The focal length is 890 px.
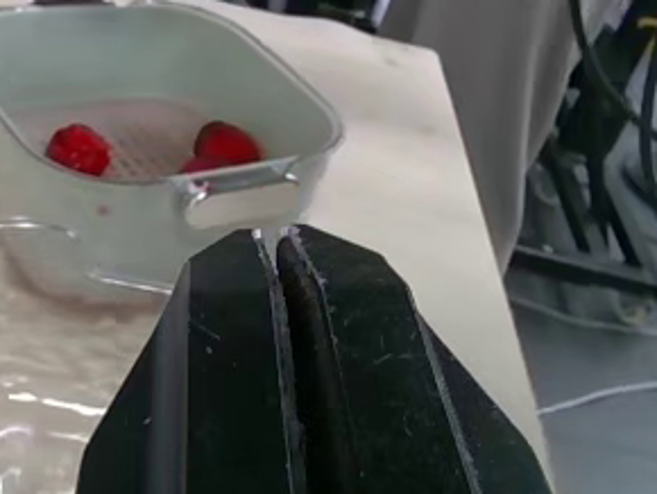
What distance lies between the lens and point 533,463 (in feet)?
0.221

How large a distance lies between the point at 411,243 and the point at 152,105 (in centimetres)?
15.1

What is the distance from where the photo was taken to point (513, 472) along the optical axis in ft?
0.216

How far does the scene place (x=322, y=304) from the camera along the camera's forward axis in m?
0.074

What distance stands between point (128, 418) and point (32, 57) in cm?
38.6

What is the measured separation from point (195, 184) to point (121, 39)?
153 millimetres

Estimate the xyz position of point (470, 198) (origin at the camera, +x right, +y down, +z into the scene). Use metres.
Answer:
(0.080, -0.029, 0.530)

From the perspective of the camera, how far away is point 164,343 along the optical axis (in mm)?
72

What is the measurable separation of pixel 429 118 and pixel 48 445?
381 mm

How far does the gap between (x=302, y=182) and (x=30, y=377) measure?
133 millimetres

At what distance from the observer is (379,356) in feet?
0.227

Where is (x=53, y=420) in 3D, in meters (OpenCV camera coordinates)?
(-0.097, 0.061, 0.307)

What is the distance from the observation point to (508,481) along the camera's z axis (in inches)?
2.57

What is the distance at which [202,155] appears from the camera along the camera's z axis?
42.5 centimetres

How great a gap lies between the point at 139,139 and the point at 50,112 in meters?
0.047

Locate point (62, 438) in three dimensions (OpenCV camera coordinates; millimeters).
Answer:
(-92, 66, 304)

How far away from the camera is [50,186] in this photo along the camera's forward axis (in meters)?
0.320

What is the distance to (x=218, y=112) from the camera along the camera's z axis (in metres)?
0.458
